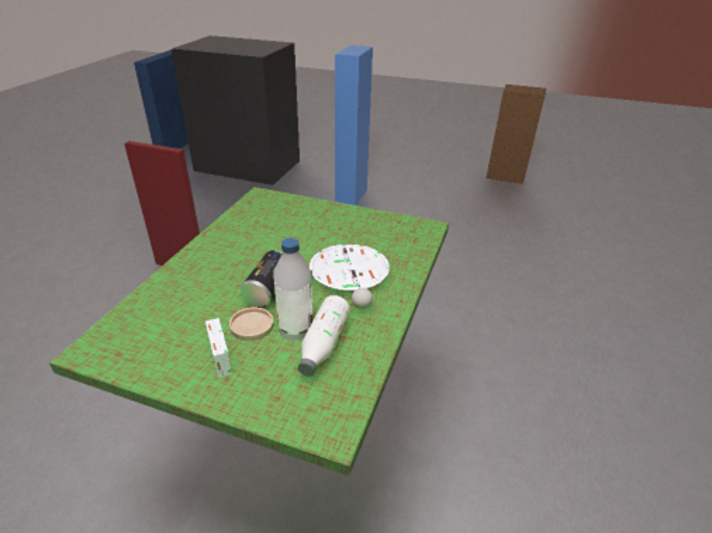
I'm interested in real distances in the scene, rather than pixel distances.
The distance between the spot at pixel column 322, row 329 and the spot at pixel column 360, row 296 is 138 mm.
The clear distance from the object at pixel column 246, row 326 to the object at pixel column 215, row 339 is 21 mm.
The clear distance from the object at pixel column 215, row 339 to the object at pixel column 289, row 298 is 104 mm.
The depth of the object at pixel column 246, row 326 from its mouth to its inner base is 10 mm.
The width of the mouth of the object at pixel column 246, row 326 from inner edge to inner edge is 76 mm.
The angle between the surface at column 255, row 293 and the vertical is 1 deg.
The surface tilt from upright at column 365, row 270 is 90 deg.
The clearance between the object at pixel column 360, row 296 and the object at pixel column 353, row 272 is 18 mm.
